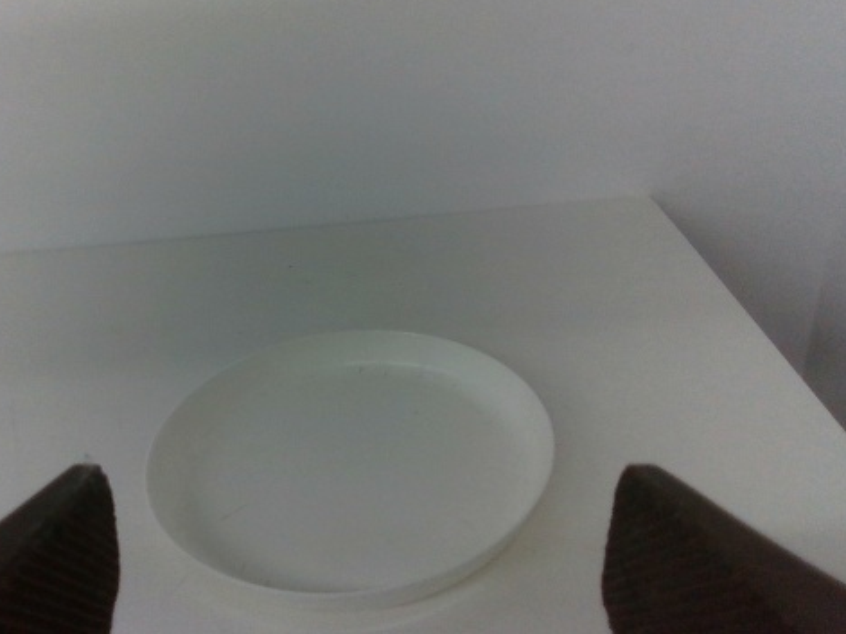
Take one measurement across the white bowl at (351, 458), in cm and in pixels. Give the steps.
Actual size ≈ 17.7 cm
Edge pixels: (153, 442), (546, 482)
Size in pixels = √((546 − 153)² + (482 − 442)²) = 395 px
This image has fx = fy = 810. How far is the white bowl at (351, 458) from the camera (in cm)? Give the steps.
Distance = focal length × actual size / size in pixels = 810 × 17.7 / 395 = 36.3 cm
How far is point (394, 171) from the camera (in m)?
0.624
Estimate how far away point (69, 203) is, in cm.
64.8
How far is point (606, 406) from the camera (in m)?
0.405
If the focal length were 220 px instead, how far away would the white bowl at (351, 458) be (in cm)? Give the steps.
Distance = focal length × actual size / size in pixels = 220 × 17.7 / 395 = 9.9 cm
